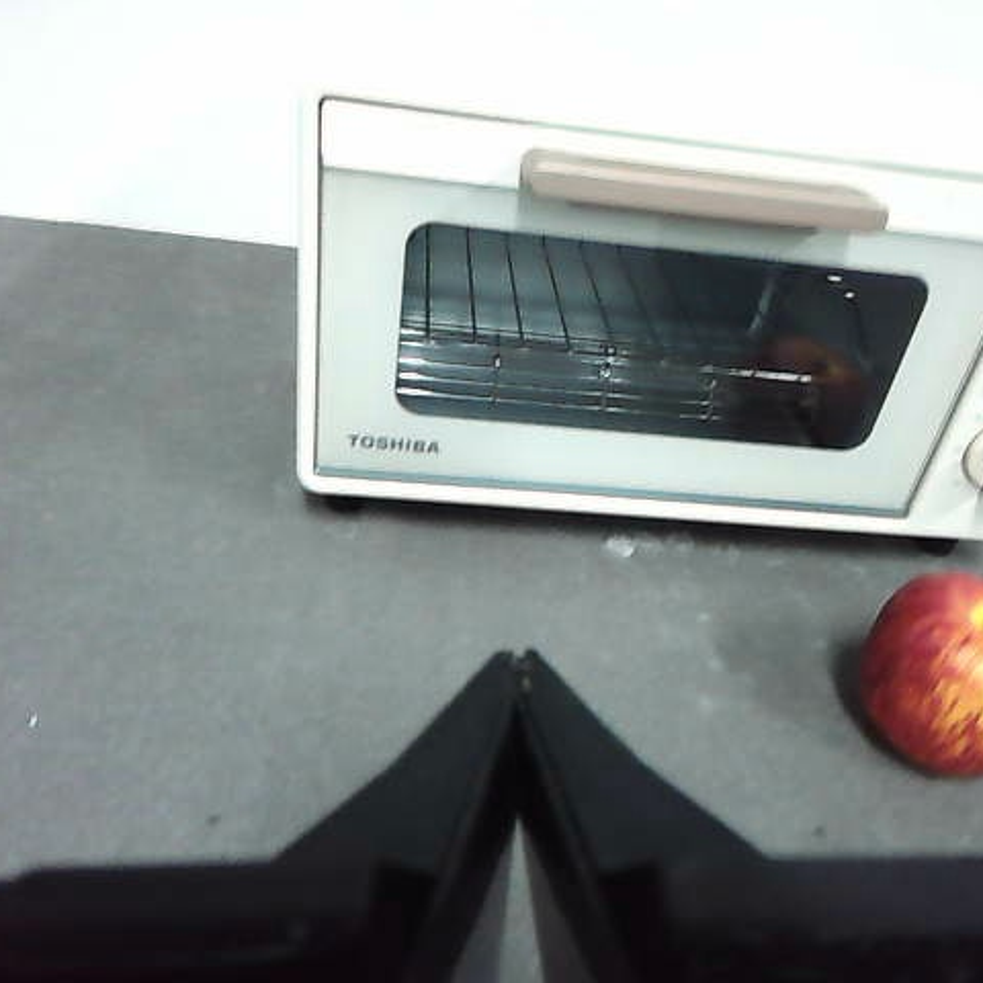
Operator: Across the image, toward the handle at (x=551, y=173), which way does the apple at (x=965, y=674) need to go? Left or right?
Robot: Left.
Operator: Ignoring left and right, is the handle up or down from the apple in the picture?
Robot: Up.
